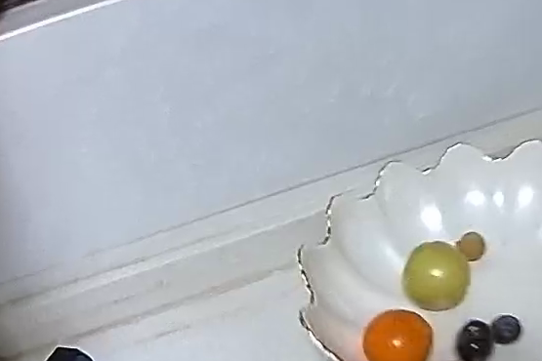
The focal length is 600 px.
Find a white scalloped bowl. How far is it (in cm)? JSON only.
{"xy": [532, 205], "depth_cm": 46.8}
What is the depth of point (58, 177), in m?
0.41
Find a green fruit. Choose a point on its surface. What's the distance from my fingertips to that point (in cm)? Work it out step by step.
Where the fingertips would meet: at (338, 340), depth ≈ 13.1 cm
Green fruit: at (435, 276), depth ≈ 40.0 cm
Forward = object depth − fingertip depth = 40.0 − 13.1 = 26.9 cm
Right of the fingertips ≈ 6.5 cm
Down from the fingertips ≈ 2.8 cm
Straight-line distance = √(forward² + right² + down²) = √(26.9² + 6.5² + 2.8²) = 27.8 cm
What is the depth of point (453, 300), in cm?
40.7
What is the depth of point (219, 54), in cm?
41.5
